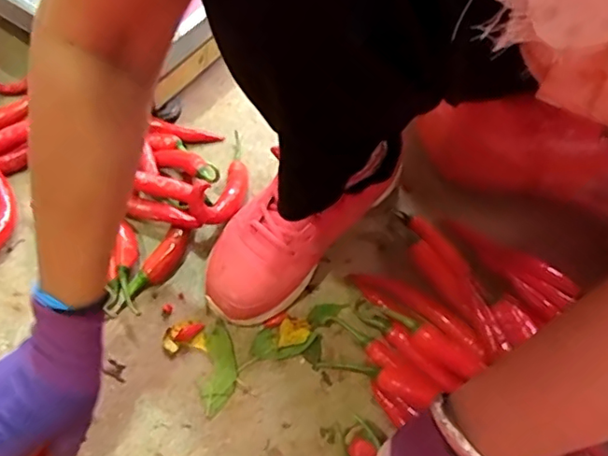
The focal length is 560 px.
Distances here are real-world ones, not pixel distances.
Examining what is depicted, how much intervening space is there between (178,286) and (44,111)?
0.817 feet

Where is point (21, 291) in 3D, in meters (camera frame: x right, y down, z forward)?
(-0.257, 0.057, 0.492)

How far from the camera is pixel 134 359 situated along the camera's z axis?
472 millimetres

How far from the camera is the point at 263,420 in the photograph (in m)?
0.460

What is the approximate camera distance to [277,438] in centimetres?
45.4

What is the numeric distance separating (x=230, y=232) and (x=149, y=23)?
0.240 m

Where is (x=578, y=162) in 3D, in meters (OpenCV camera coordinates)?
(0.263, -0.063, 0.569)

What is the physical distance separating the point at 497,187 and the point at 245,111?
281 mm

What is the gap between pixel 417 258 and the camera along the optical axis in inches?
21.38

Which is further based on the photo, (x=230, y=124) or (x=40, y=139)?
(x=230, y=124)

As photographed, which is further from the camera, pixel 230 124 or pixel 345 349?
pixel 230 124

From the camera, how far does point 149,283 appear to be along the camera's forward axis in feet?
1.655

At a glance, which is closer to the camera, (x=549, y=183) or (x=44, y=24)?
(x=44, y=24)

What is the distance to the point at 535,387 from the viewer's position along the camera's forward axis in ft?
0.966

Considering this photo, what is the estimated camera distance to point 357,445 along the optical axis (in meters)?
0.417

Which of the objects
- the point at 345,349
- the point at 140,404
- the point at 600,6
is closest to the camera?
the point at 600,6

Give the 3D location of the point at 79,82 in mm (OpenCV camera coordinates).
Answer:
(-120, -78, 293)

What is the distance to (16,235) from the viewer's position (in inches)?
20.35

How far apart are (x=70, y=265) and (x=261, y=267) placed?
0.177 metres

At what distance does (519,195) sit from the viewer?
60.4 cm

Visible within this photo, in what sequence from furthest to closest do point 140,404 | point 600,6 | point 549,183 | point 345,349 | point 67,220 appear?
point 549,183 → point 345,349 → point 140,404 → point 67,220 → point 600,6

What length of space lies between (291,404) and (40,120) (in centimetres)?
30.0

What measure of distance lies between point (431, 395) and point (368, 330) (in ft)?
0.273
